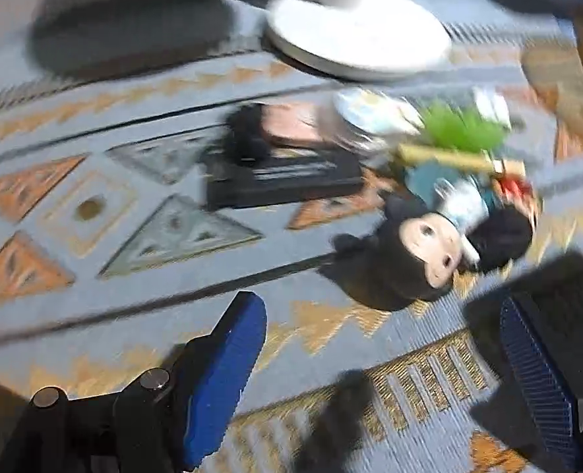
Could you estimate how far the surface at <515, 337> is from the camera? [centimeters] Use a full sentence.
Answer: Looking through the camera, the surface at <515, 337> is about 9.6 centimeters away.
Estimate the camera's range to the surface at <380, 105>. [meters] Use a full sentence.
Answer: From the lens, the surface at <380, 105> is about 0.229 meters away.
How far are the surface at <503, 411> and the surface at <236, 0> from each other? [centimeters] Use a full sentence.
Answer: The Euclidean distance from the surface at <503, 411> to the surface at <236, 0> measures 39.0 centimeters.
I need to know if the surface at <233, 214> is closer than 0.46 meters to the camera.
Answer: yes
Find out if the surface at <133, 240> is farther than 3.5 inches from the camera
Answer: yes
